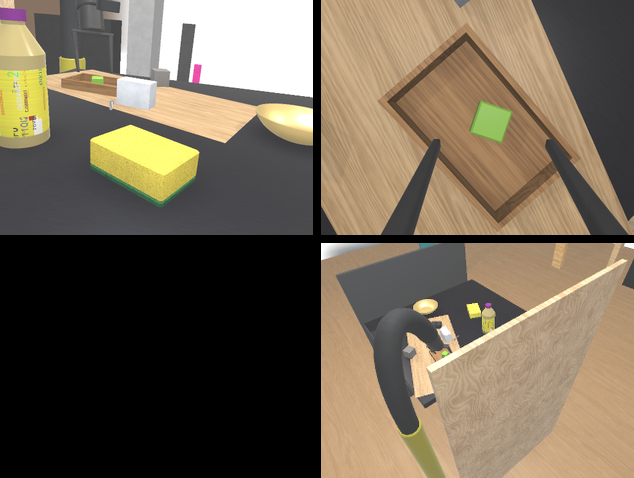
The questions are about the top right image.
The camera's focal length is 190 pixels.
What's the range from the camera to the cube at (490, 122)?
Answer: Close to 145 mm.
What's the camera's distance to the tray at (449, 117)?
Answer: Its depth is about 170 mm.
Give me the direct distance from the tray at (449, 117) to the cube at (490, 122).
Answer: ~43 mm
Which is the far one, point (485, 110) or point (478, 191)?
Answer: It's point (478, 191).
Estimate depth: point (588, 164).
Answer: Approximately 182 mm.
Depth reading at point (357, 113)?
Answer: Approximately 169 mm.
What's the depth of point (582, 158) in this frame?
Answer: About 182 mm.
